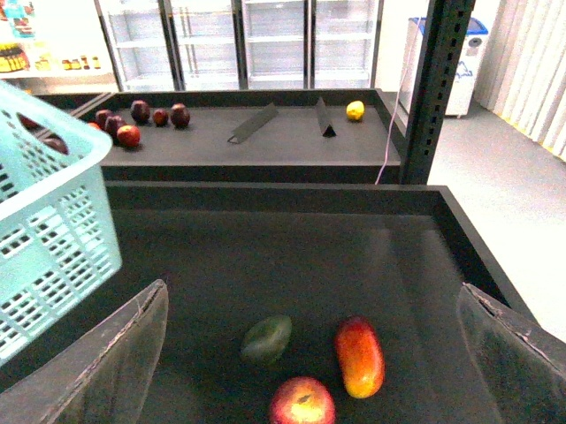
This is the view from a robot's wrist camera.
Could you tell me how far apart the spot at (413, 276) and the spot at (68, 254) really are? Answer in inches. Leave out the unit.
23
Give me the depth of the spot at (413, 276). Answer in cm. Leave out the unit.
68
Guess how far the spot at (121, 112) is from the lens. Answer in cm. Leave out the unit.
155
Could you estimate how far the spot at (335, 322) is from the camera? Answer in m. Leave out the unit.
0.59
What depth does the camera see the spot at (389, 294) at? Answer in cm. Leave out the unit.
64
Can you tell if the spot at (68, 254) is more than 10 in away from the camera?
Yes.
